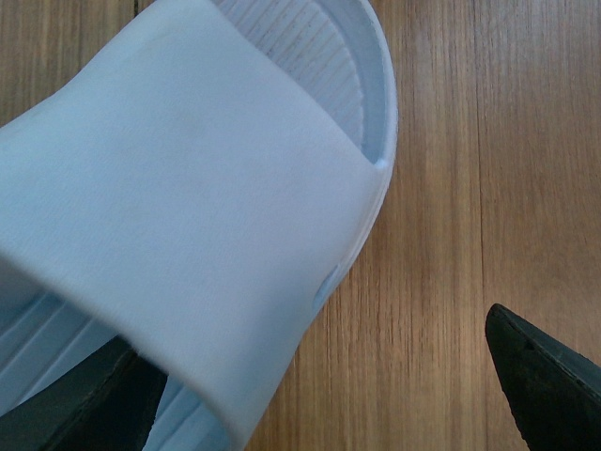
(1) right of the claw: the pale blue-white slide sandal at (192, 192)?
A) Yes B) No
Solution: B)
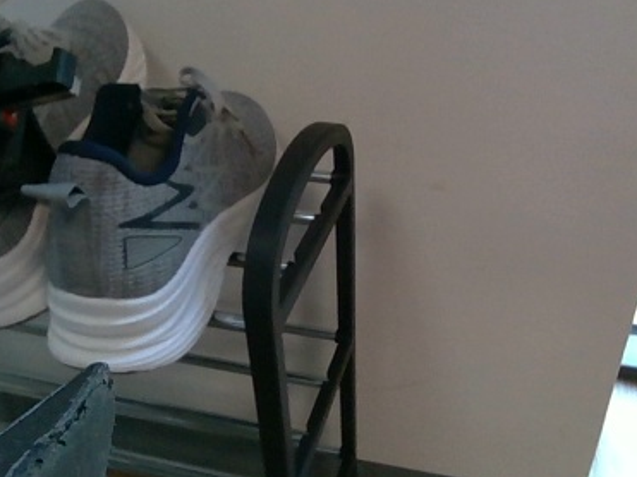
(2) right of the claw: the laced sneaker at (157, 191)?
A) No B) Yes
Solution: A)
